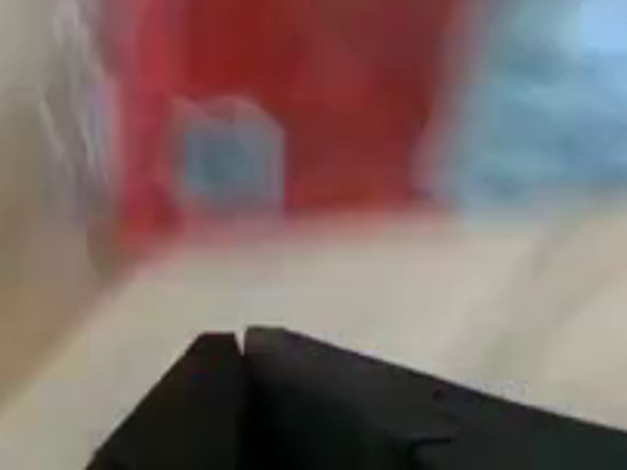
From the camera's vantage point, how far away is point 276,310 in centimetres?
15.3

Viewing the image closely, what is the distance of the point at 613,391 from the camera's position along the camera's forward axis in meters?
0.191

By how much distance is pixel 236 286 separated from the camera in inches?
5.82

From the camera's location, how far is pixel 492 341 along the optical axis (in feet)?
0.584

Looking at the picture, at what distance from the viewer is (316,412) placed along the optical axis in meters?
0.080

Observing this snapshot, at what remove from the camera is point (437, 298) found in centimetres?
17.0

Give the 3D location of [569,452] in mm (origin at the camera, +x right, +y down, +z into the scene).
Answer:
(16, 14, 70)

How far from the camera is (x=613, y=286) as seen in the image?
7.57 inches

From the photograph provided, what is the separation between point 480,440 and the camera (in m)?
0.072

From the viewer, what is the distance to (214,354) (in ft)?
0.312
